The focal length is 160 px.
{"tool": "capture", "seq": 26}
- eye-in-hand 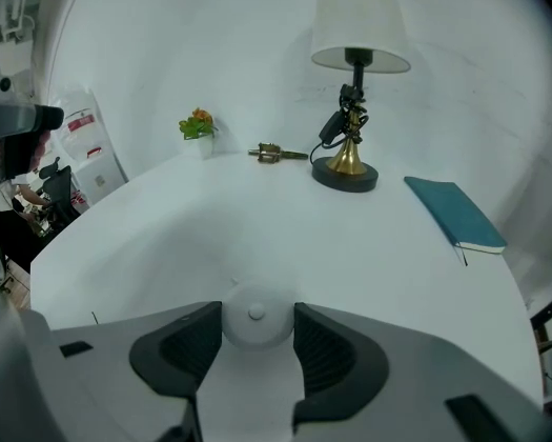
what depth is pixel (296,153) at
40.9 cm
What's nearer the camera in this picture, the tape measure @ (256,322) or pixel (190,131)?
The tape measure @ (256,322)
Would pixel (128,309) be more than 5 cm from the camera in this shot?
Yes
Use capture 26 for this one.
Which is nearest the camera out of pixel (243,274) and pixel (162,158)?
Pixel (243,274)
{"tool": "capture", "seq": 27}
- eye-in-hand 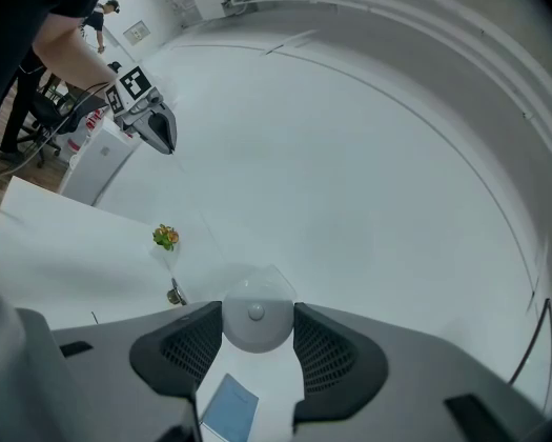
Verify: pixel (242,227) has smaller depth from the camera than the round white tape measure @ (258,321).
No
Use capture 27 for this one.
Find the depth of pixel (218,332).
9.6 cm
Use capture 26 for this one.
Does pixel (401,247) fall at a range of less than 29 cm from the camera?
Yes
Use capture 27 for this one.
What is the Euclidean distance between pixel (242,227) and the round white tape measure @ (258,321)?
50.6 cm
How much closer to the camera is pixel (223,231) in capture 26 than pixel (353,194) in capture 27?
37.0 cm
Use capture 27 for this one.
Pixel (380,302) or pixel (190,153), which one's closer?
Pixel (380,302)
